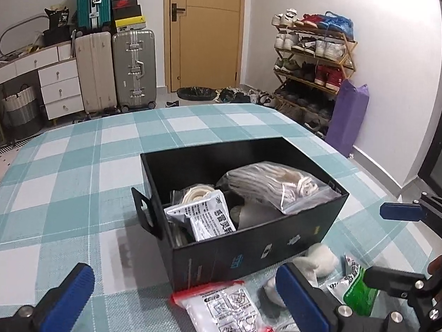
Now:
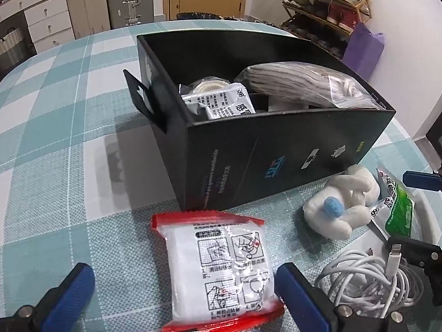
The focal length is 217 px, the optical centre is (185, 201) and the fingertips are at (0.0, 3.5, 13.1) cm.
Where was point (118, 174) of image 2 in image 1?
[127, 262]
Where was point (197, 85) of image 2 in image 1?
[186, 191]
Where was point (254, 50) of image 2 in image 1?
[233, 153]
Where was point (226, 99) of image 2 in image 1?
[207, 206]
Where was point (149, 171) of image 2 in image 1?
[150, 261]
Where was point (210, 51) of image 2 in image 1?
[196, 160]
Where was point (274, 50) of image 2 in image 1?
[250, 151]
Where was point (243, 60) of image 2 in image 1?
[224, 163]
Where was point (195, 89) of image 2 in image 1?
[184, 196]
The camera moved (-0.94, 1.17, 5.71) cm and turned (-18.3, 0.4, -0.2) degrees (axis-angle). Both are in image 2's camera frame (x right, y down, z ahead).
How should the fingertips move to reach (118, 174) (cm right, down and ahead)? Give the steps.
Match in image 1: (127, 262)
Lens distortion: too large to triangulate
Depth by eye ≈ 14.7 cm
Right of the camera ≈ -4.8 cm
Down from the camera ≈ -1.9 cm
Offset = (right, down, depth) - fingertips = (-4.8, -1.9, 14.7) - (0.0, 3.5, 13.1) = (-4.8, -5.4, 1.6) cm
If I closed now, would that point be between the fingertips? no
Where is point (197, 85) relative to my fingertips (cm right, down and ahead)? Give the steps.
Match in image 1: (186, 191)
Lens distortion: too large to triangulate
Depth by eye ≈ 15.8 cm
Right of the camera ≈ 1.0 cm
Down from the camera ≈ -9.4 cm
Offset = (right, down, depth) - fingertips = (1.0, -9.4, 15.8) - (0.0, 3.5, 13.1) = (1.0, -12.9, 2.7) cm
If I closed now, would that point be between the fingertips? no
